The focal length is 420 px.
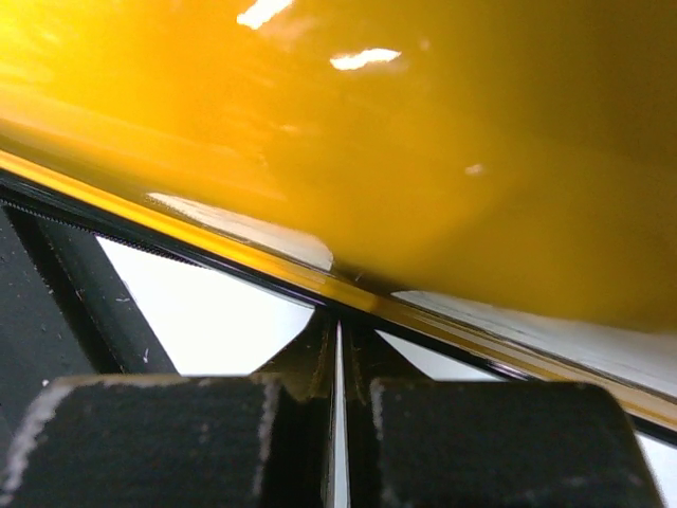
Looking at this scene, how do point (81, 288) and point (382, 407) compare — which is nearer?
point (382, 407)

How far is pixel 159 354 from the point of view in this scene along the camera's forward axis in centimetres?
26.3

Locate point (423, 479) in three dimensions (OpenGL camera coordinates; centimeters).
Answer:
(0.6, -1.6, -3.0)

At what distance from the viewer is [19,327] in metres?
0.27

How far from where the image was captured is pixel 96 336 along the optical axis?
27.2 centimetres

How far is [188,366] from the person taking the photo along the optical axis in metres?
0.26

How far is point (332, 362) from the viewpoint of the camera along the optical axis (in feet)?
0.29

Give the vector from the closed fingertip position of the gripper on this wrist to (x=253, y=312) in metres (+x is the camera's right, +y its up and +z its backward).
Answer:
(-0.051, -0.018, -0.108)

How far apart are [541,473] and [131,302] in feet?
0.93

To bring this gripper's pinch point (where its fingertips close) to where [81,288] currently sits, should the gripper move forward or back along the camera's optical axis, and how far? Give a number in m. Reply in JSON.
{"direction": "forward", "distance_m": 0.130}

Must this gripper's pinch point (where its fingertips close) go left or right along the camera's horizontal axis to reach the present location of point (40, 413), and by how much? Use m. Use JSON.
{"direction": "left", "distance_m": 0.023}

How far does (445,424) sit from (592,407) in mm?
12

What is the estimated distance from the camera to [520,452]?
0.03 meters

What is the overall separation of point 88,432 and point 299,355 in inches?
2.40

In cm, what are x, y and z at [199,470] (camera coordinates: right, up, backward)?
(-1.0, -1.6, -3.1)

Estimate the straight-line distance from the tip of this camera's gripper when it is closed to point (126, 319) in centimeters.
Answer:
18.4

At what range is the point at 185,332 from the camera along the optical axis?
10.28 inches

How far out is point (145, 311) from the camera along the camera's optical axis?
26.7cm

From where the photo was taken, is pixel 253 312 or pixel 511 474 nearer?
pixel 511 474

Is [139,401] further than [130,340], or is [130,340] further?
[130,340]

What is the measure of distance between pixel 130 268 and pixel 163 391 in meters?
0.27

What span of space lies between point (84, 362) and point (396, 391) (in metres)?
0.29

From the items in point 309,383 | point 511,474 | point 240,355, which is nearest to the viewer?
point 511,474

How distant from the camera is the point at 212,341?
258 millimetres

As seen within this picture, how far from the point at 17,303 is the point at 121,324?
7.2 cm

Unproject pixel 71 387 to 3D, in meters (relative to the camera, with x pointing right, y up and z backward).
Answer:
(-0.023, -0.011, -0.036)

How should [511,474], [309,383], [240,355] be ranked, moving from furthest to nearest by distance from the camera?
1. [240,355]
2. [309,383]
3. [511,474]
